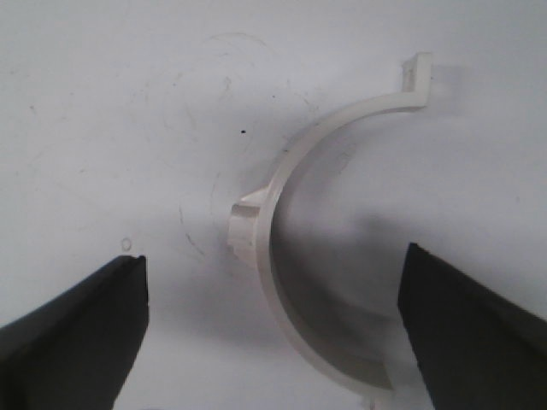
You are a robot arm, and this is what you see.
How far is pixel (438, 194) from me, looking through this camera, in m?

0.184 metres.

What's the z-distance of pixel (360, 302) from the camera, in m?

0.187 metres.

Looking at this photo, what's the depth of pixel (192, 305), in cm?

19.2 centimetres.

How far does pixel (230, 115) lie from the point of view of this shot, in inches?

7.4 inches.

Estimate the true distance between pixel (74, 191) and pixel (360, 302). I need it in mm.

139 millimetres.

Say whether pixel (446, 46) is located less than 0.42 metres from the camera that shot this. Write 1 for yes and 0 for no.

1

